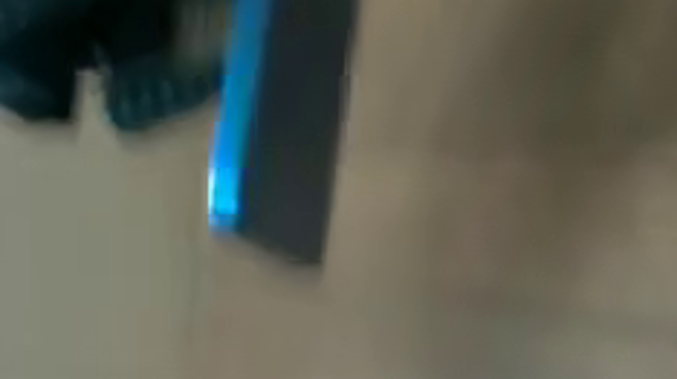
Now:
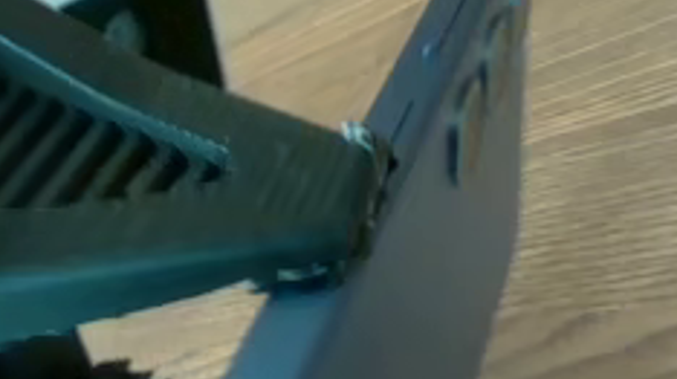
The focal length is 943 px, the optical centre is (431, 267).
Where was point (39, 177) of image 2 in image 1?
moved
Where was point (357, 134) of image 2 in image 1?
moved
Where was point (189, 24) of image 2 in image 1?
out of view
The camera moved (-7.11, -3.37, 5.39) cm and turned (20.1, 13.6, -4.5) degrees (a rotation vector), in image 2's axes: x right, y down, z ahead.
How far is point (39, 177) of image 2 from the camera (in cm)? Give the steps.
Same point in image 1: it moved, so can't triangulate
Depth by eye ≈ 10.4 cm
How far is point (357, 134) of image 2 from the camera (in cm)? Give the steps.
Same point in image 1: it moved, so can't triangulate
Depth by eye ≈ 10.4 cm
